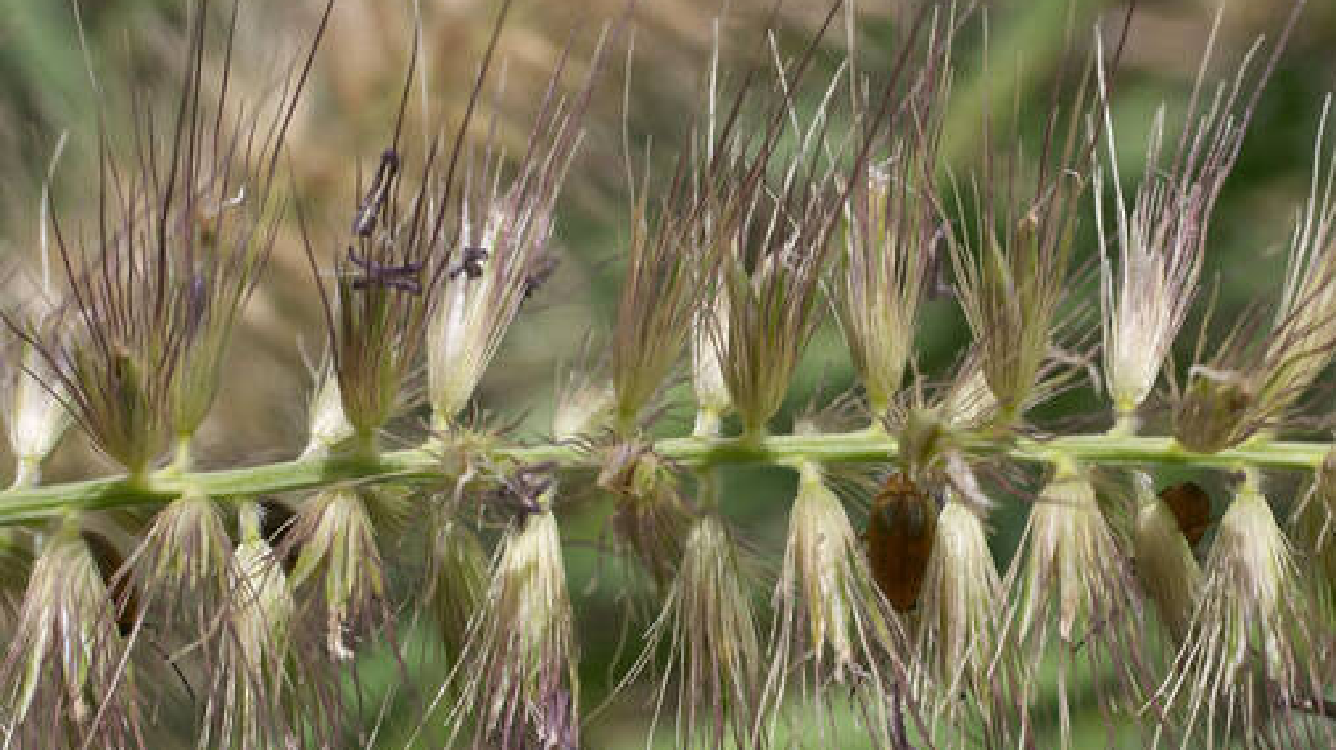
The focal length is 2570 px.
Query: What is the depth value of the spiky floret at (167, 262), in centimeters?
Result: roughly 9 cm
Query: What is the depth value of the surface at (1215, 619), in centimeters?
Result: roughly 9 cm
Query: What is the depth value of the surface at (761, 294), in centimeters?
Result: roughly 9 cm
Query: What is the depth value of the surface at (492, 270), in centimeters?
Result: roughly 9 cm
